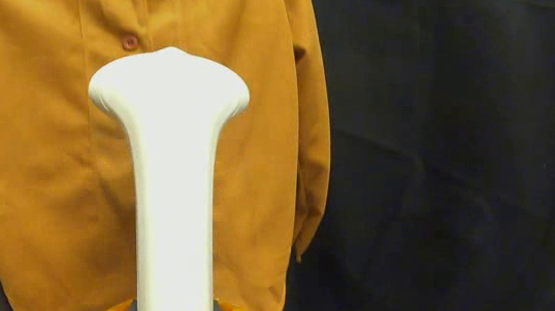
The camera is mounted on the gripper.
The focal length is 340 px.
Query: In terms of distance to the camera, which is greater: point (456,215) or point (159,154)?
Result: point (456,215)
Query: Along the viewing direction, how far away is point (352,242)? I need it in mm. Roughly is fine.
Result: 800
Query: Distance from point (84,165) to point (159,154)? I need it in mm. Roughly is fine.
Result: 198
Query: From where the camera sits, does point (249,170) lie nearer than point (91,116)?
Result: no
